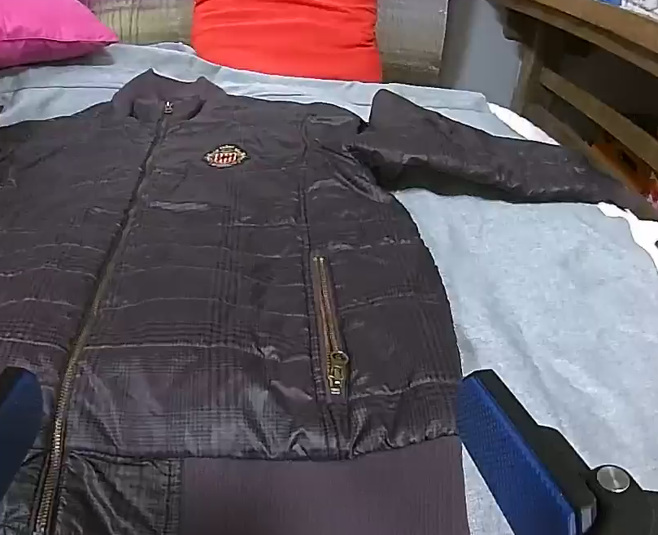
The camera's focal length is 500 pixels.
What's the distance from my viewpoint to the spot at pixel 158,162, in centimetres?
53.1cm
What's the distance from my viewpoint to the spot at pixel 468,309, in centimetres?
40.3cm
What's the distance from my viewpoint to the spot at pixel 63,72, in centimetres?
67.9cm
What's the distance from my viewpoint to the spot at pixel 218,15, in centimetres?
92.1cm
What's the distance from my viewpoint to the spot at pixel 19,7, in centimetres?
59.8cm
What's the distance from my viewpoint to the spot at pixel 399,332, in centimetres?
34.9cm
